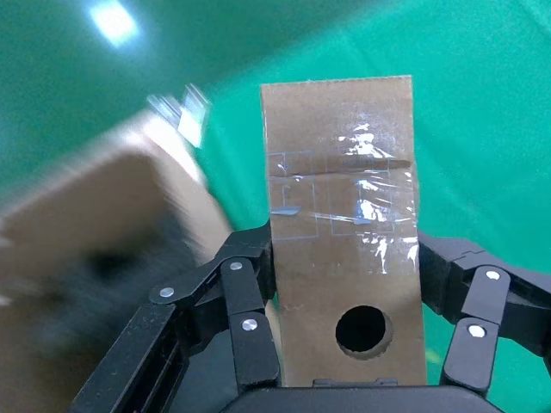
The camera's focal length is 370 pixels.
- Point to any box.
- (343,216)
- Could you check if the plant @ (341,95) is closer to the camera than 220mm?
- Not in the image
